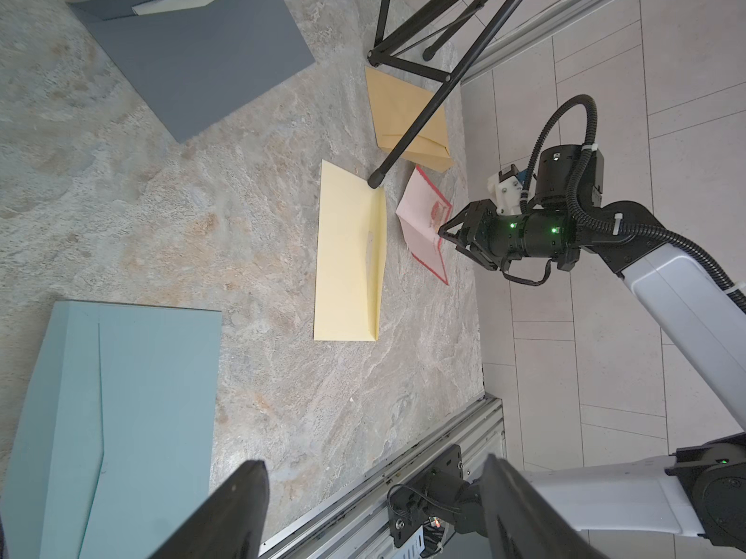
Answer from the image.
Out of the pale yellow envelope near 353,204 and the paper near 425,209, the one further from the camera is the paper.
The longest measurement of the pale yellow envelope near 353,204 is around 216 mm.
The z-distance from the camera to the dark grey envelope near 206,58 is 310 mm.
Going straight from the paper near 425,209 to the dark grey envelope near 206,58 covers 371 mm.
